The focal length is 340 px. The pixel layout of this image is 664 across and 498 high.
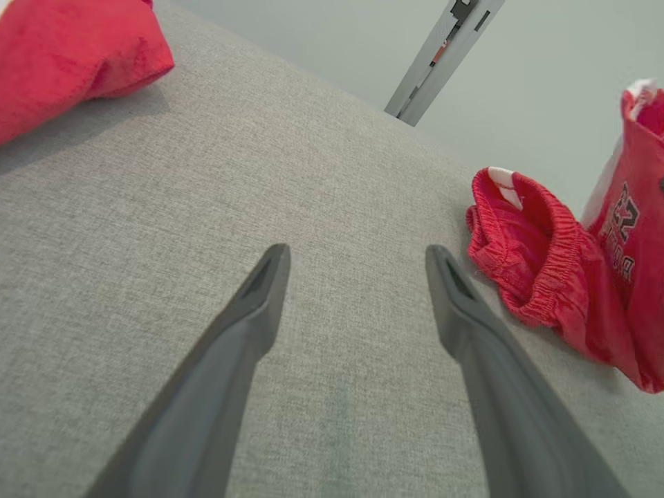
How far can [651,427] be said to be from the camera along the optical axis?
0.762 ft

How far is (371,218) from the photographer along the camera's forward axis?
0.752 ft

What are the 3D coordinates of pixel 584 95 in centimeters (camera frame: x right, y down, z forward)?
(50.8, -31.0, 63.6)

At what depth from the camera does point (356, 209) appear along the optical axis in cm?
22.7

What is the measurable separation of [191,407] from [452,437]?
0.478 ft

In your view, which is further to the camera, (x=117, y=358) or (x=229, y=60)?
(x=229, y=60)

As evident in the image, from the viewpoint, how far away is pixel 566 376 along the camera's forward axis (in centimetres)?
22.1

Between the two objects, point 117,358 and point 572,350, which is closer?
point 117,358

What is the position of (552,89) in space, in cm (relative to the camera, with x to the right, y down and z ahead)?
(43.7, -31.6, 63.2)

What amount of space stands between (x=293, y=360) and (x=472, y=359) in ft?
0.31

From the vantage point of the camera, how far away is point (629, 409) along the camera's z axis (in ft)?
0.76

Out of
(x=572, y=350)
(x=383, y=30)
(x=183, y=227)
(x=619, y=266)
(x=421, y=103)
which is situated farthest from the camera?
(x=421, y=103)

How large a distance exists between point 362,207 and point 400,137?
151 mm

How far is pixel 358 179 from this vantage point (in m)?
0.25

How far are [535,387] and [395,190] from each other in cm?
21.6

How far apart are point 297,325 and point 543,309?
0.16 m

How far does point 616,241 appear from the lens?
205mm

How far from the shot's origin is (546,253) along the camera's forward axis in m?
0.23

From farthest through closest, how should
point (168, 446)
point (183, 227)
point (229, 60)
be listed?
point (229, 60) > point (183, 227) > point (168, 446)

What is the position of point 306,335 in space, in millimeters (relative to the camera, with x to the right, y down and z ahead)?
(-12, 40, 160)

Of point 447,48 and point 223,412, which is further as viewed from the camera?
point 447,48

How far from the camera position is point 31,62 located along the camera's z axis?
0.449ft

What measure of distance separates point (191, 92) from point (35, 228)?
138 millimetres
